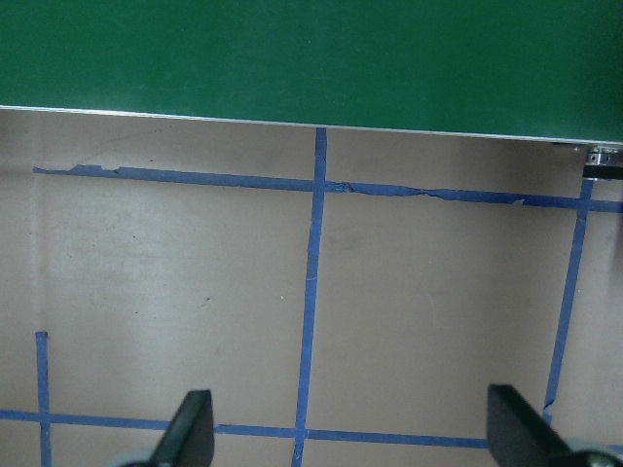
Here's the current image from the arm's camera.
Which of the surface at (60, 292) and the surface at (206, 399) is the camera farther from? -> the surface at (60, 292)
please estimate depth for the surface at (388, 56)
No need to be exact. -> 314 millimetres
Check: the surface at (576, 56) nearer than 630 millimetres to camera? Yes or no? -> yes
